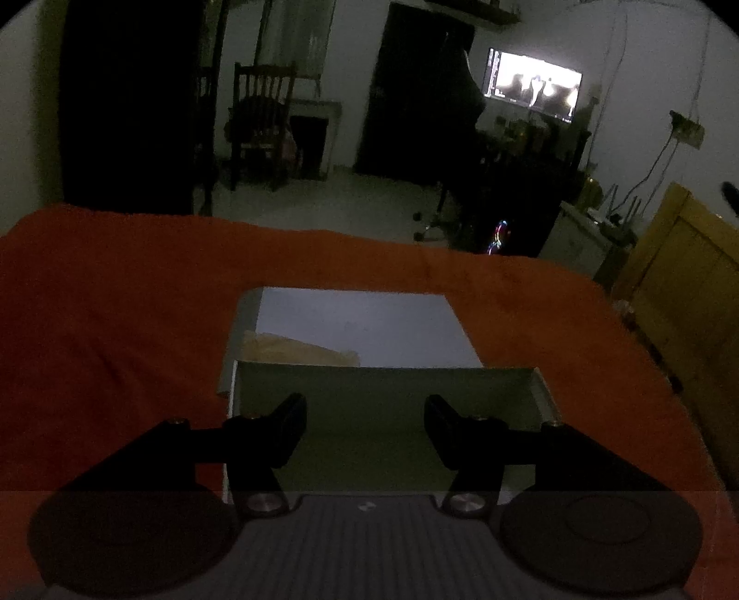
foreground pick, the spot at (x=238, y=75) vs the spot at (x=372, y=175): spot at (x=238, y=75)
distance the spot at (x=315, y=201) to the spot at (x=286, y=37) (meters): 1.95
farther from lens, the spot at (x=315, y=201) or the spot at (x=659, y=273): spot at (x=315, y=201)
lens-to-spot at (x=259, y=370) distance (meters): 0.32
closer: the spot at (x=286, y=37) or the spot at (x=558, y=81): spot at (x=558, y=81)
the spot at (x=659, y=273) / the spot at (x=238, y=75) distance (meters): 2.69
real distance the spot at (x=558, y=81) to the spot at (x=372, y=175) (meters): 2.03
